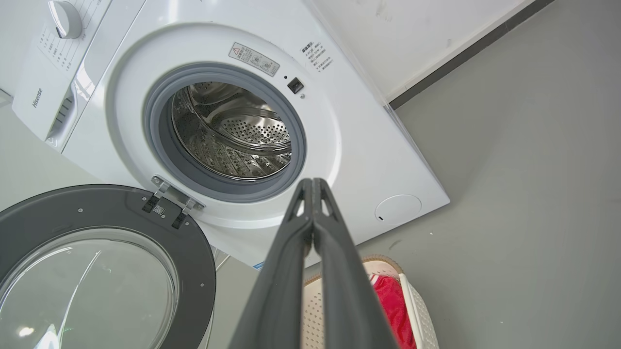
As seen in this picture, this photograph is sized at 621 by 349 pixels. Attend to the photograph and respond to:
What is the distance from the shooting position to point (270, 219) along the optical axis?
65.3 cm

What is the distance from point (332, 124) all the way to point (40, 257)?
0.58 m

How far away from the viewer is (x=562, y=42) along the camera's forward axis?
652 mm

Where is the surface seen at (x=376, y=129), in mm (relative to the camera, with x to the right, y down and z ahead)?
(132, -82, 458)

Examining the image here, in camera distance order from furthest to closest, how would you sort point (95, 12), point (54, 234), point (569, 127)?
1. point (569, 127)
2. point (54, 234)
3. point (95, 12)

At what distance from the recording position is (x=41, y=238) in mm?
417

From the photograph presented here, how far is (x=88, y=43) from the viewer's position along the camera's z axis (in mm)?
385

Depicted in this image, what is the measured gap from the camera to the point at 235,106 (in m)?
0.86

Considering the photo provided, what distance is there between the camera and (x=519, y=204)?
1.643 ft

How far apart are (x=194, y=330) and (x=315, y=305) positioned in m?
0.28

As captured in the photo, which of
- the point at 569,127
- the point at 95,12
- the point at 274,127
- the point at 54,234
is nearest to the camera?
the point at 95,12

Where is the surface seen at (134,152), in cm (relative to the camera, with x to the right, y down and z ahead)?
(-39.3, -4.5, 53.9)

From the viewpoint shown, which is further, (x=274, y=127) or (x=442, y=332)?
(x=274, y=127)

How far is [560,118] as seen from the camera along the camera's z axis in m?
0.54

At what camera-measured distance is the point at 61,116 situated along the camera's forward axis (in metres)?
0.47

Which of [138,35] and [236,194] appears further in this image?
[236,194]

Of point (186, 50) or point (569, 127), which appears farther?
point (569, 127)

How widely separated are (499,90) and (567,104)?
192mm

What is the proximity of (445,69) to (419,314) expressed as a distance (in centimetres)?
90.6

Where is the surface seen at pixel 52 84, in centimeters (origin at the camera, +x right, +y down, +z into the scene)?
(-48.2, -16.7, 43.0)

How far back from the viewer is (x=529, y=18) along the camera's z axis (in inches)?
31.50

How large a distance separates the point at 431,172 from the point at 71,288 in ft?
2.46

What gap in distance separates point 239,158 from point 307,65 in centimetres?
58.8
